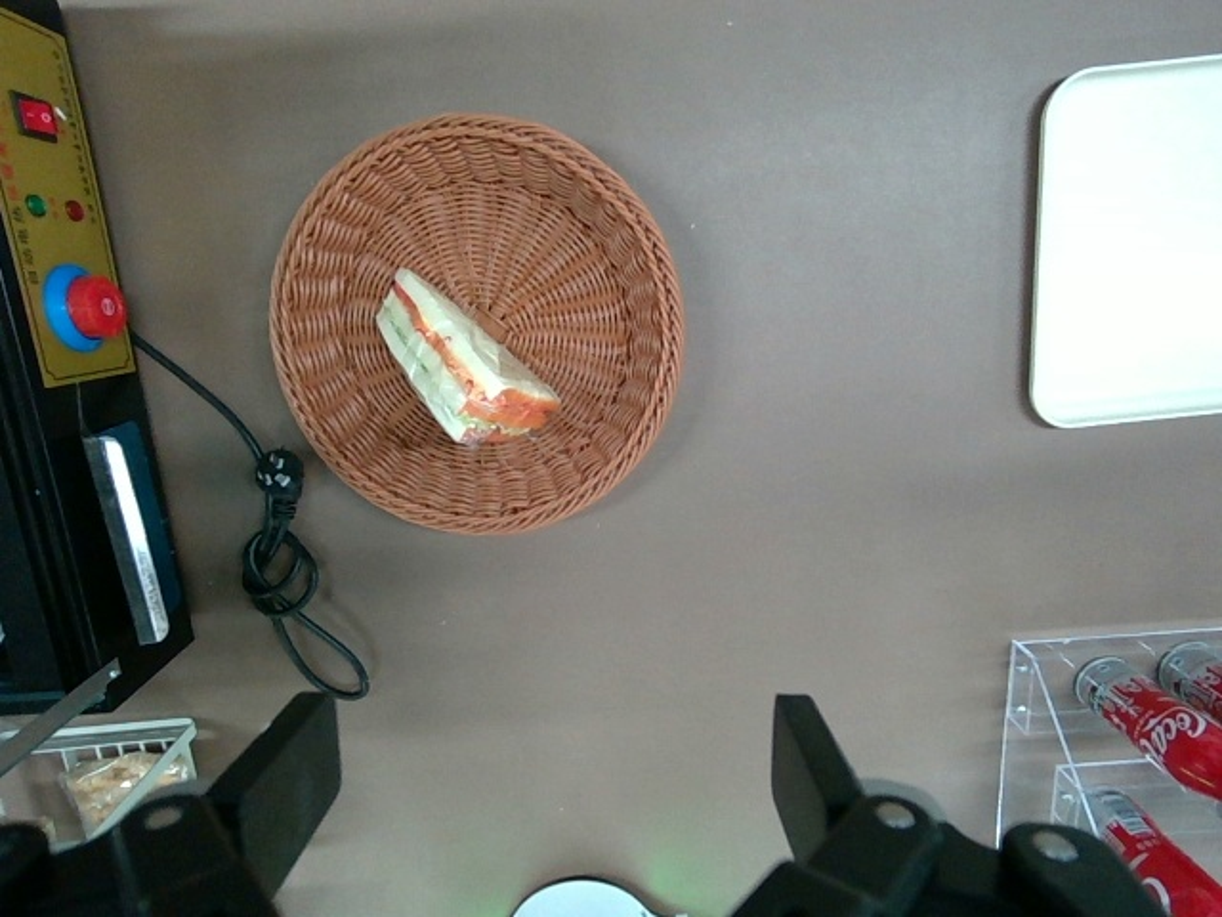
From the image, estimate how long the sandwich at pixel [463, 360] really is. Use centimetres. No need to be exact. 14 cm.
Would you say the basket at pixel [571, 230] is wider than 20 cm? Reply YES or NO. YES.
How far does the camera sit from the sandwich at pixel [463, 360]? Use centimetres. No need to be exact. 48 cm.
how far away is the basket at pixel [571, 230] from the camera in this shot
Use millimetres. 544 mm.
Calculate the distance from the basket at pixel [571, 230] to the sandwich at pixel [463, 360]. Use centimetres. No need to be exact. 14 cm.
